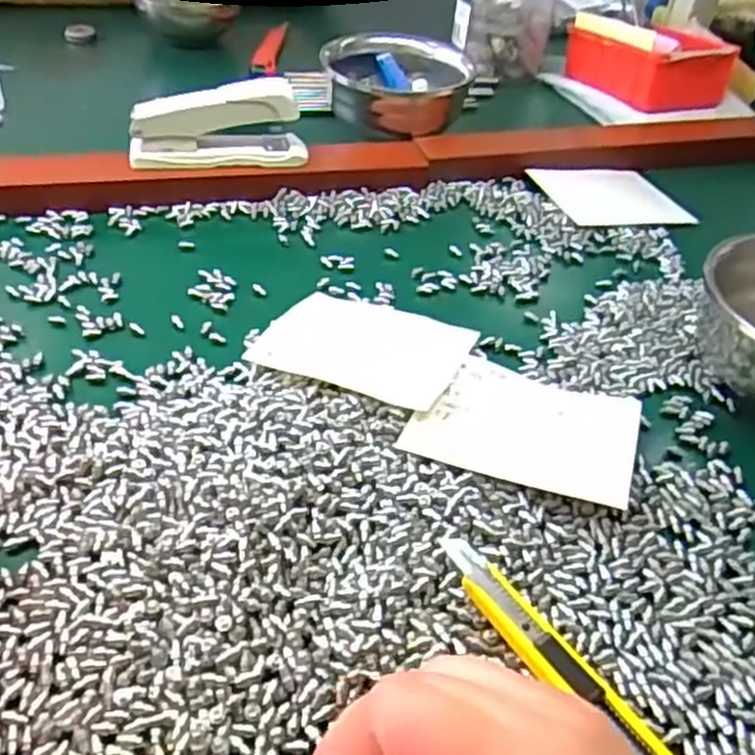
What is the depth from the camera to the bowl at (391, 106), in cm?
63.5
